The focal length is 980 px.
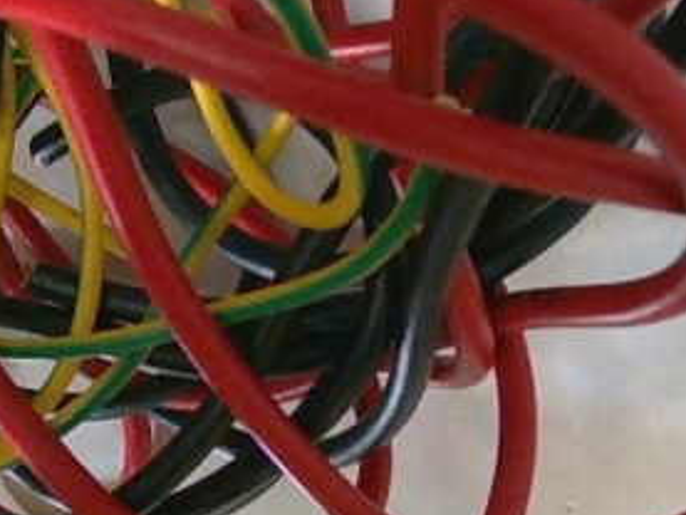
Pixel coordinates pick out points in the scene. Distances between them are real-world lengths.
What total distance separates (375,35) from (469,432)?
0.141 ft

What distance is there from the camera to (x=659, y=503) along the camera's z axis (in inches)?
4.01

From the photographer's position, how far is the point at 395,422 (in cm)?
8.9

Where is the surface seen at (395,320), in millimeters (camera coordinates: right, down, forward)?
(4, 6, 86)

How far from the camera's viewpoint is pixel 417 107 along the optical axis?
0.200 feet

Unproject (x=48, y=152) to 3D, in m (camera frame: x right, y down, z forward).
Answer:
(-0.033, -0.012, 0.109)

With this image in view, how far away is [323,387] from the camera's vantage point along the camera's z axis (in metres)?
0.09

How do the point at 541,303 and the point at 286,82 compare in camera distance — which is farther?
the point at 541,303

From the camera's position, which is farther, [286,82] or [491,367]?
[491,367]

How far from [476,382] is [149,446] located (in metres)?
0.04

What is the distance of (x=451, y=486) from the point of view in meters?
0.11

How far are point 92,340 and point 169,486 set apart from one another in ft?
0.05

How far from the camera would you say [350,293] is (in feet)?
0.29

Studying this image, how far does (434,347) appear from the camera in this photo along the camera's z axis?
0.09m

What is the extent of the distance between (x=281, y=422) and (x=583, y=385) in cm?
3.6

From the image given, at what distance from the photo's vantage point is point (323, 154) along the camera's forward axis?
0.345 feet

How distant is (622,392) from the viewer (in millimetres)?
101

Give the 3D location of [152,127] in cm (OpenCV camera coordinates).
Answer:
(-2.0, -1.3, 10.1)

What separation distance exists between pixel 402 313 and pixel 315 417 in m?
0.01

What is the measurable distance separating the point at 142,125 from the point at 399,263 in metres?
0.03
